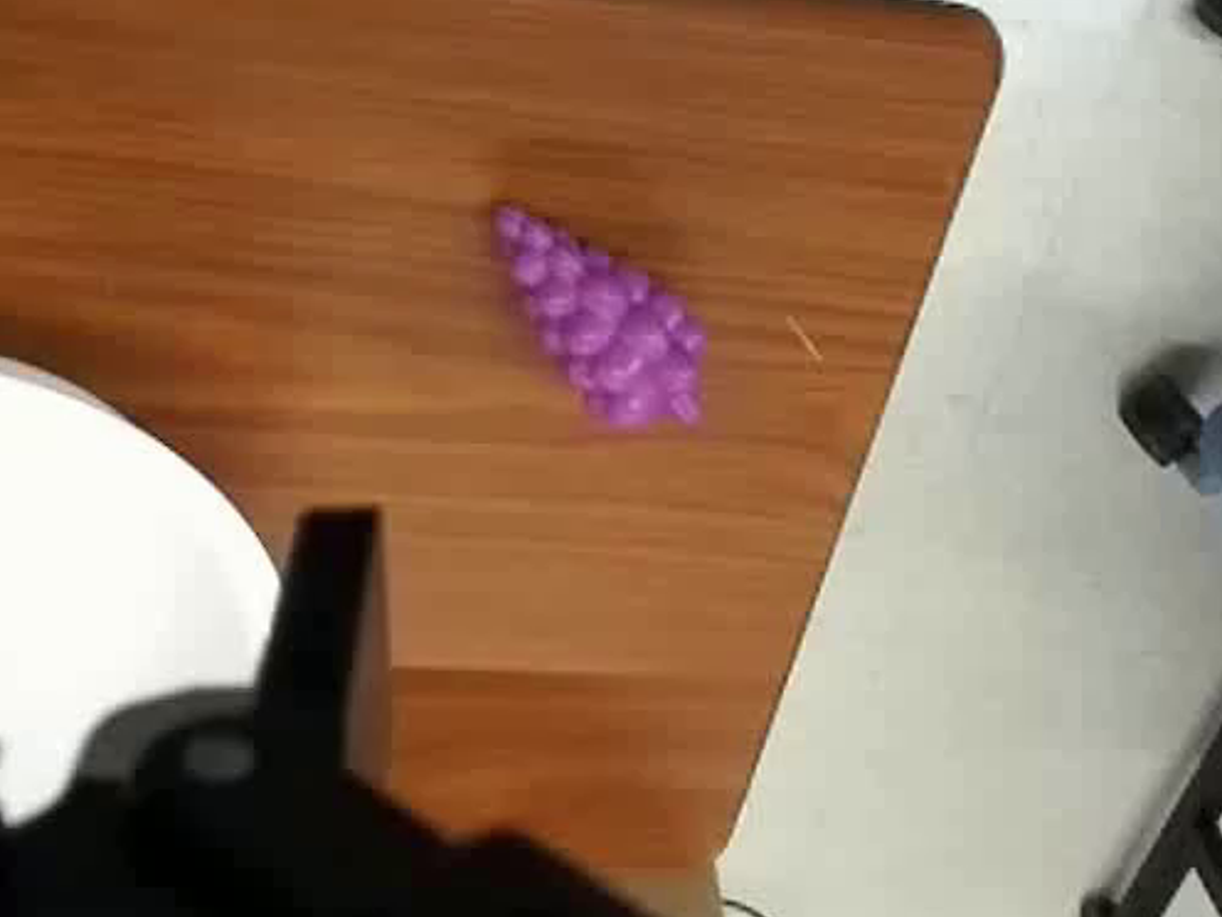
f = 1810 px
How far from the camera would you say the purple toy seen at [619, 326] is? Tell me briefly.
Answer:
About 50.3 centimeters from the camera.
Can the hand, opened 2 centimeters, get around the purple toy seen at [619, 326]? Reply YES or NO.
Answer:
NO
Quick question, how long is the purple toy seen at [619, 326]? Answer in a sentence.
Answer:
It's 7.6 centimeters long.
